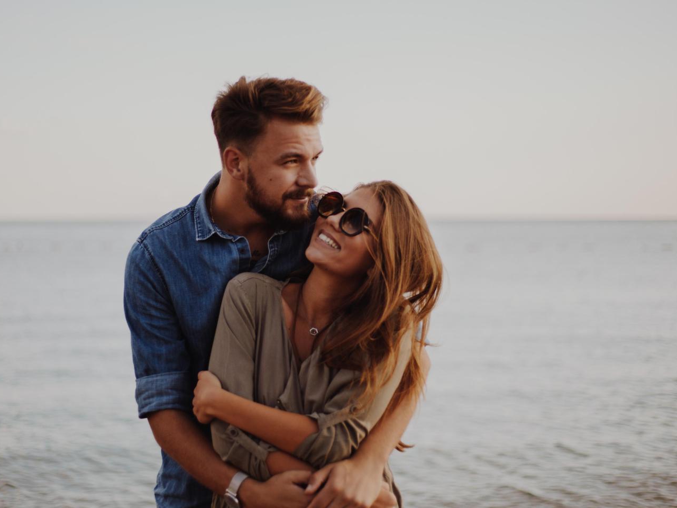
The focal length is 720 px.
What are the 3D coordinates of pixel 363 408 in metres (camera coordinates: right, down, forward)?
(0.08, 0.48, 2.26)

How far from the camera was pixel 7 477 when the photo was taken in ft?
20.9

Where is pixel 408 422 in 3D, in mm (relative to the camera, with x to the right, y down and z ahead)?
(235, 573, 2467)

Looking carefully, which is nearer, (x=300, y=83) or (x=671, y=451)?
(x=300, y=83)

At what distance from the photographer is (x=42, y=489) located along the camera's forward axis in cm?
622

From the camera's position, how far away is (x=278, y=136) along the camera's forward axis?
2692 mm

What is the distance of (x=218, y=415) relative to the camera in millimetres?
2198

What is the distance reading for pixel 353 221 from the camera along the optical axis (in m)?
2.46

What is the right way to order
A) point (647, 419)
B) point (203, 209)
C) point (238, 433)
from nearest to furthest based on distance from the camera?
point (238, 433) < point (203, 209) < point (647, 419)

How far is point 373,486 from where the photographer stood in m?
2.25

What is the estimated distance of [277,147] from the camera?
2688mm

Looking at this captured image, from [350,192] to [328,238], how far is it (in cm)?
22

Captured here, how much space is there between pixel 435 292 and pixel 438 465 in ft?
15.9

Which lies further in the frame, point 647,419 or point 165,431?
point 647,419

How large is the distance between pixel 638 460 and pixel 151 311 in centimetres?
614

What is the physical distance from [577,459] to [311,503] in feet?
19.2

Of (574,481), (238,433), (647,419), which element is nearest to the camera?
(238,433)

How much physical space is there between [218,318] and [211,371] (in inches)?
7.7

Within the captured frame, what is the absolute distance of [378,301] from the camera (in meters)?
2.43

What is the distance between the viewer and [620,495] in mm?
6328

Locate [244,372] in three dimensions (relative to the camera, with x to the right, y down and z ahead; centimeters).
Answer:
(-30, 38, 229)

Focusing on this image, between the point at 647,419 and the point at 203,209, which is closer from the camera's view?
the point at 203,209

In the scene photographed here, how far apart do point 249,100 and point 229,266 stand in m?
0.66
